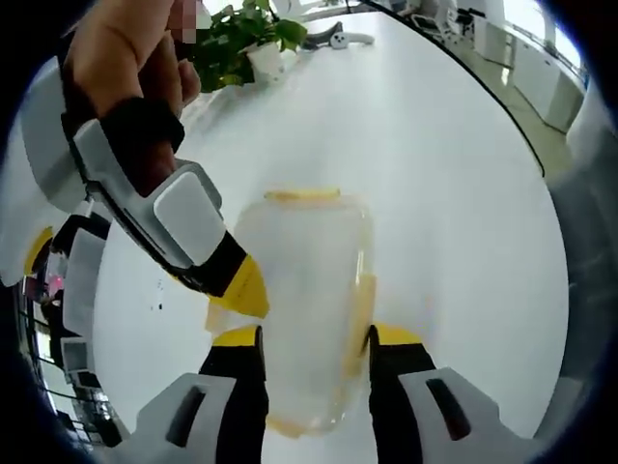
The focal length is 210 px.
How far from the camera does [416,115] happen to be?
0.798ft

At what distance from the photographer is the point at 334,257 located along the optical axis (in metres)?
0.203

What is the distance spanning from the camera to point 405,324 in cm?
15.8

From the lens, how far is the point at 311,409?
0.147m

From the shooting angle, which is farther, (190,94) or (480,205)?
(480,205)

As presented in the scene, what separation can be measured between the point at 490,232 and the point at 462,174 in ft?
0.254

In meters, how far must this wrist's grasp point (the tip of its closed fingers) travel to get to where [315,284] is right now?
0.074

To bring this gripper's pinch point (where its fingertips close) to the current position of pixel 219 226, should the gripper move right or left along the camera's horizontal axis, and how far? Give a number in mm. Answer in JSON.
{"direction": "left", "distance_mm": 31}

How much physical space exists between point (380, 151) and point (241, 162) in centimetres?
21.7

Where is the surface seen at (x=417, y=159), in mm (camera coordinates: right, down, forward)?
(126, -89, 215)

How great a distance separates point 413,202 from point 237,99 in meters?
0.530

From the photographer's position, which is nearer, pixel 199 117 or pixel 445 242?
pixel 445 242

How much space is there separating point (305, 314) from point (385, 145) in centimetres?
22.3

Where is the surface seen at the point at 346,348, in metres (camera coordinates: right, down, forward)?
(0.029, 0.105, 0.165)

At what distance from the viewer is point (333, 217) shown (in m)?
0.220

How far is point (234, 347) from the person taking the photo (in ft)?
0.242

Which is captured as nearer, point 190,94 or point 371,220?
point 190,94

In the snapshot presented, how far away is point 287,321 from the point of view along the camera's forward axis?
191 millimetres

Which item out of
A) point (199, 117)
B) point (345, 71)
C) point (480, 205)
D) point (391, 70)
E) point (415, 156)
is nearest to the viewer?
point (480, 205)

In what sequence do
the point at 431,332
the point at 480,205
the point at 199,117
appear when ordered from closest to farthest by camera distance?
the point at 431,332 < the point at 480,205 < the point at 199,117

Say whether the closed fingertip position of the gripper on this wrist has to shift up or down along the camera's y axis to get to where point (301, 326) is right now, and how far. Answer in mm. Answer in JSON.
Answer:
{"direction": "down", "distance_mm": 40}

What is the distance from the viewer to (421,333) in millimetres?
149

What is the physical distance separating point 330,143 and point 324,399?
307 mm

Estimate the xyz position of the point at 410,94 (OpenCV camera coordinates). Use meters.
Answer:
(0.168, -0.241, 0.266)

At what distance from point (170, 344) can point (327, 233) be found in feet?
0.948

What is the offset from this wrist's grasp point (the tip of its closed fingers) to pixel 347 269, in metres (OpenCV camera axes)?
(0.034, -0.016, 0.070)

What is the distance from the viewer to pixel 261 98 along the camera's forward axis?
399 millimetres
